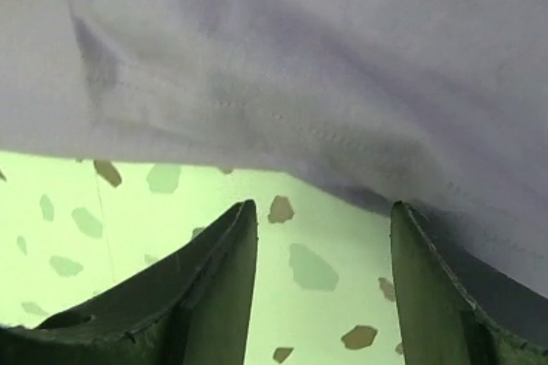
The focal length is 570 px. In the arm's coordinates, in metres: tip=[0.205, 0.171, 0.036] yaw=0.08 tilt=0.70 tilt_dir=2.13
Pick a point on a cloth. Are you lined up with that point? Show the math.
Cloth: pixel (490, 12)
Where the gripper would land if lowered vertically: (352, 188)
Error right in the picture: about 0.037 m
Error up in the picture: about 0.052 m
Picture right, in the arm's axes = (cos(yaw), sin(yaw)) = (cos(0.08), sin(0.08)) = (0.997, 0.080)
Picture up, in the arm's axes = (-sin(yaw), cos(yaw)) = (-0.080, 0.997)
Move = error right * picture right + error up * picture up = 0.037 * (0.997, 0.080) + 0.052 * (-0.080, 0.997) = (0.033, 0.055) m
Goal = tip + move = (0.205, 0.171) + (0.033, 0.055) = (0.238, 0.226) m
Distance to move = sqrt(0.033^2 + 0.055^2) = 0.064 m
Lined up (within 0.02 m)? 0.064 >= 0.02, so no
